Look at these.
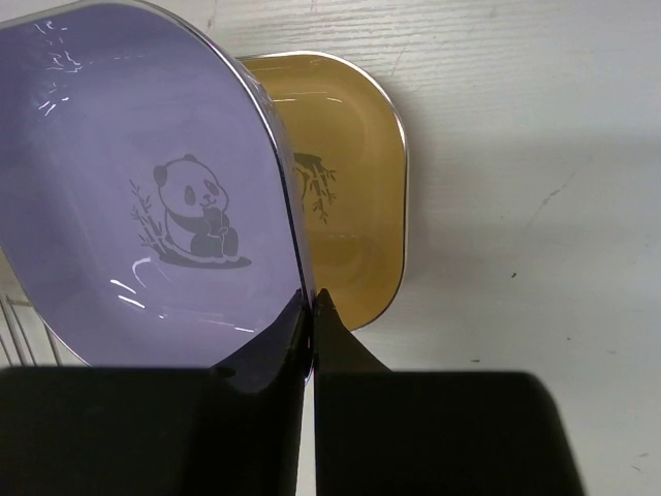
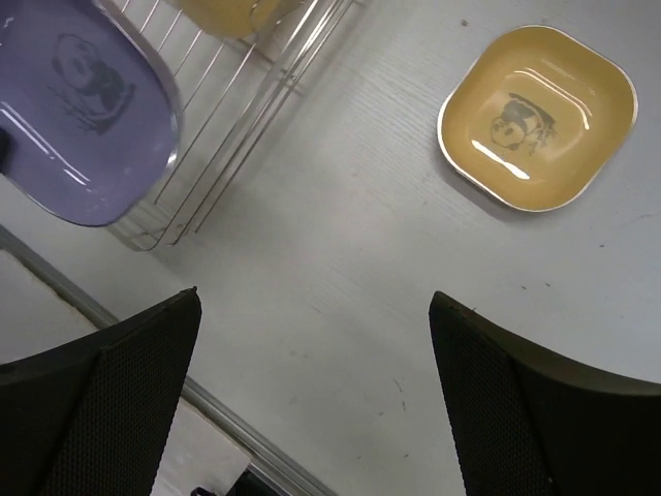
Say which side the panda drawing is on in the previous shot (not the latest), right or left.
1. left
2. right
1
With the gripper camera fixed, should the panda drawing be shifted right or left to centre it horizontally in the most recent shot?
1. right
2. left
2
